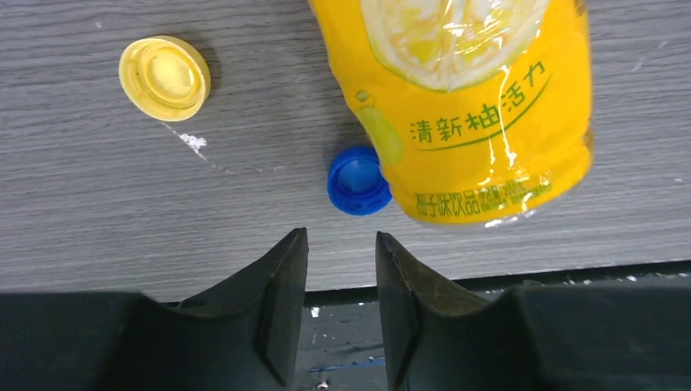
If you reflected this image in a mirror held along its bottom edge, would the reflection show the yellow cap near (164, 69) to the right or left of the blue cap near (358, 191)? left
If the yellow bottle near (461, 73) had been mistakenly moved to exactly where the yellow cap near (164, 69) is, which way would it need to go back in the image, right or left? right
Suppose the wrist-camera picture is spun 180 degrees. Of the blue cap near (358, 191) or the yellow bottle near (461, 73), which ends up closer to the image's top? the blue cap
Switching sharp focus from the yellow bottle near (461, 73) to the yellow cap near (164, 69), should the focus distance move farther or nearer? farther
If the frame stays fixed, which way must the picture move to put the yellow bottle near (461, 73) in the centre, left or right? left
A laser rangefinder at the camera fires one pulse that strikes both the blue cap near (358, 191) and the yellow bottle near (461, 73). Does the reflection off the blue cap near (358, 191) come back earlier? no
